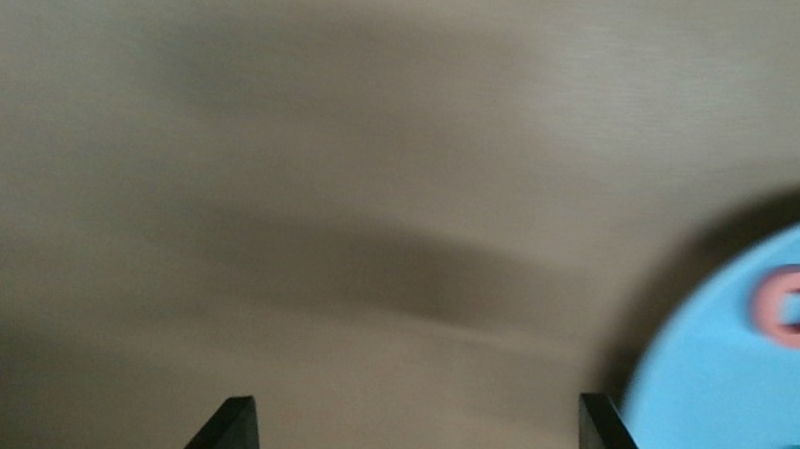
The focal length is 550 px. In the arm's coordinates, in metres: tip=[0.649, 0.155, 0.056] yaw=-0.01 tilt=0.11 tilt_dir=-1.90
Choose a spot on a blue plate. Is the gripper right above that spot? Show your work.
Blue plate: pixel (768, 412)
Where the gripper would land: (432, 319)
Offset right in the picture ≈ 0.137 m
Offset up in the picture ≈ -0.041 m
Picture right, in the arm's axes = (cos(yaw), sin(yaw)) = (cos(-0.01), sin(-0.01)) = (1.000, -0.010)
Picture up, in the arm's axes = (-sin(yaw), cos(yaw)) = (0.010, 1.000)
Move = offset right * picture right + offset up * picture up = 0.137 * (1.000, -0.010) + (-0.041) * (0.010, 1.000) = (0.137, -0.042) m
Goal = tip + move = (0.649, 0.155) + (0.137, -0.042) = (0.786, 0.113) m
Distance to move = sqrt(0.137^2 + (-0.042)^2) = 0.143 m
Lined up (within 0.02 m)? 0.143 >= 0.02, so no
